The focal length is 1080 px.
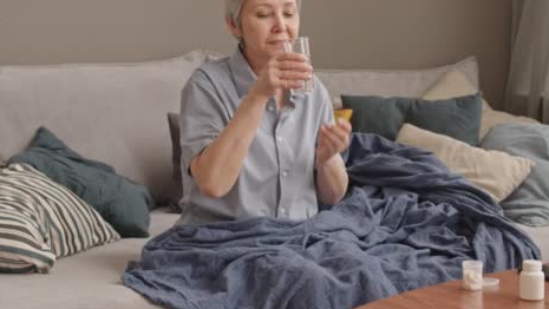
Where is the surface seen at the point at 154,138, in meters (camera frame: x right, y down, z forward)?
(-0.40, -0.05, 3.55)

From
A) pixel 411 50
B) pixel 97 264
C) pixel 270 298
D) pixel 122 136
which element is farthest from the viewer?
pixel 411 50

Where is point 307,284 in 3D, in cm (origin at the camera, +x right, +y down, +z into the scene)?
(7, 28, 230)

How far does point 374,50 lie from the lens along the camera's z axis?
437 centimetres

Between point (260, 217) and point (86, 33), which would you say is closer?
point (260, 217)

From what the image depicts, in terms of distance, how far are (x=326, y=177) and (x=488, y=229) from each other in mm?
460

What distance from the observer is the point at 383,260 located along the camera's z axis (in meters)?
2.53

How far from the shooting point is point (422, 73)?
13.4 feet

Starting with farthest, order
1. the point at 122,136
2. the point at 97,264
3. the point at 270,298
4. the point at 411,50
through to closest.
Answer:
the point at 411,50
the point at 122,136
the point at 97,264
the point at 270,298

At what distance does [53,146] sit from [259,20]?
109 centimetres

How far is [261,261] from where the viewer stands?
2.41m

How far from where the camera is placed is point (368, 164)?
10.3 feet

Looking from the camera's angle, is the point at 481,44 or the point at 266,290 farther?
the point at 481,44

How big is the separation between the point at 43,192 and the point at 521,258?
1264 millimetres

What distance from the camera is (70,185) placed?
124 inches

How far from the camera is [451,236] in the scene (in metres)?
2.74

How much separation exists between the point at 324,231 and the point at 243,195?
213 mm

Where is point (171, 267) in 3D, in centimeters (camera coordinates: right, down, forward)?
(-24, 26, 251)

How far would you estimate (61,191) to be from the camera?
299 centimetres

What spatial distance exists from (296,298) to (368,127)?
140 centimetres

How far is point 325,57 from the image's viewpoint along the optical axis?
430 centimetres

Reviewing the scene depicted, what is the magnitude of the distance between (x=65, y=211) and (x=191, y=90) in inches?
22.7
